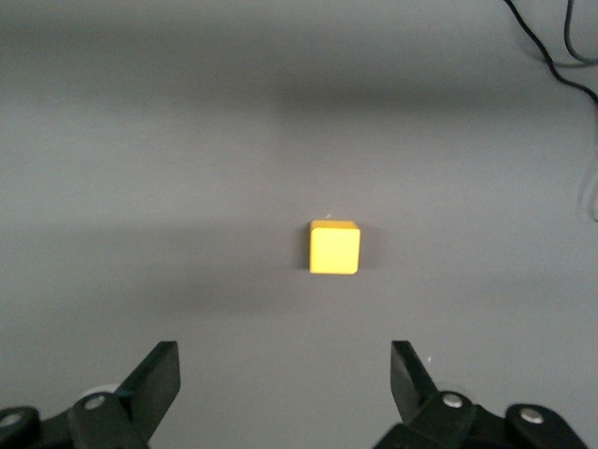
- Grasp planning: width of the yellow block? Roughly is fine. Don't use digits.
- fifty-two millimetres
